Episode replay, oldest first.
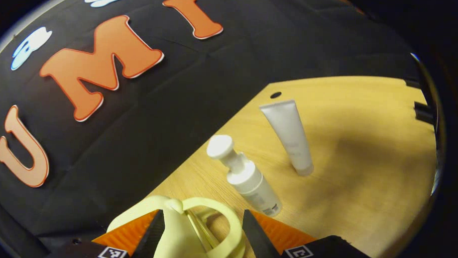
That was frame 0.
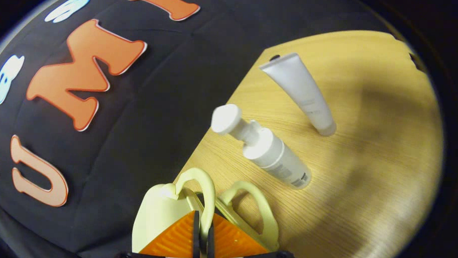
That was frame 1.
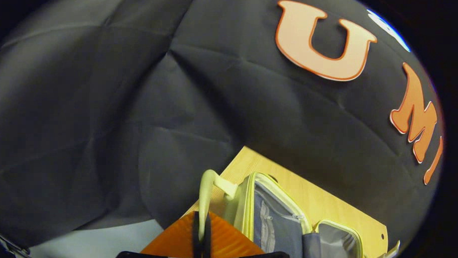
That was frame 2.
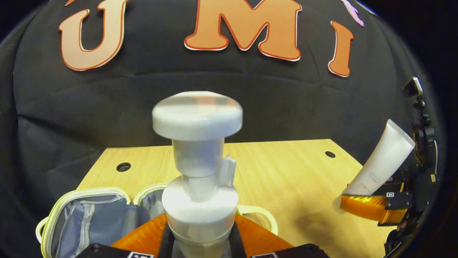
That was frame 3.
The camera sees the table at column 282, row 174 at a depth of 475 mm.
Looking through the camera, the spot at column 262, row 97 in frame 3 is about 541 mm away.
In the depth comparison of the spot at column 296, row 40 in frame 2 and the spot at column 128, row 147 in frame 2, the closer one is the spot at column 296, row 40 in frame 2.
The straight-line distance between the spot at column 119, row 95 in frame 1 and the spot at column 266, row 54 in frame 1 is 640 mm.
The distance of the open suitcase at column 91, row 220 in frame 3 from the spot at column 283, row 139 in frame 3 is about 733 mm.
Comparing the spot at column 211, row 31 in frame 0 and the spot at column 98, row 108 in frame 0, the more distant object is the spot at column 211, row 31 in frame 0.
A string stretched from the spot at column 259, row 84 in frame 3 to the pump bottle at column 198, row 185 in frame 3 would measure 493 mm.
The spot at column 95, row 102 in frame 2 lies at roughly 307 mm from the camera.
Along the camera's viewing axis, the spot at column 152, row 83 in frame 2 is 463 mm out.
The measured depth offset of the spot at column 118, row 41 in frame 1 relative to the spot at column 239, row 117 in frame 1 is 227 mm.
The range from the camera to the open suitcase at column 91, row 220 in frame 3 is 187 mm.
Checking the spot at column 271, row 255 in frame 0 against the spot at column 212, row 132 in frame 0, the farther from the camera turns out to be the spot at column 212, row 132 in frame 0.
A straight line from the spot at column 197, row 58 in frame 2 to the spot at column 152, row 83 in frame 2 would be 178 mm long.
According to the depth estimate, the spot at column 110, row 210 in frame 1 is 425 mm from the camera.
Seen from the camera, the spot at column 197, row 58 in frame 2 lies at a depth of 484 mm.
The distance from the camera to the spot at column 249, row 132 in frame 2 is 551 mm.
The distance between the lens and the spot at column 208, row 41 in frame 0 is 577 mm.
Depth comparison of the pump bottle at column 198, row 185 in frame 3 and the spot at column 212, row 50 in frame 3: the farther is the spot at column 212, row 50 in frame 3.
